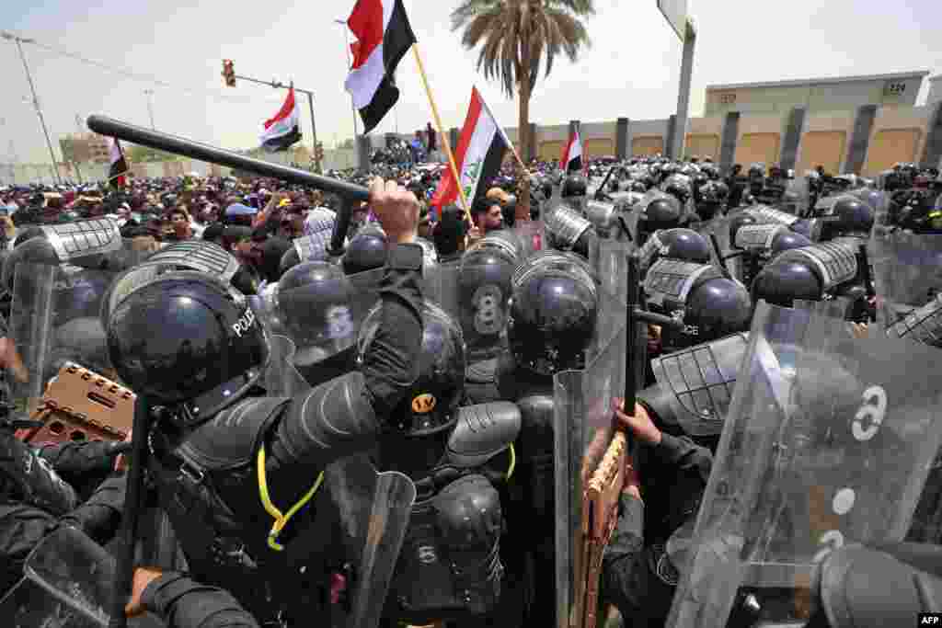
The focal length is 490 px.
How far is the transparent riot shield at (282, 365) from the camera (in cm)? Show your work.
Endpoints: (270, 334), (295, 394)
Physical span: about 28.4 cm
Apparent span = sqrt((295 - 270)^2 + (394 - 334)^2) = 65 px
Distance = focal length * physical span / apparent span = 490 * 28.4 / 65 = 214.1 cm
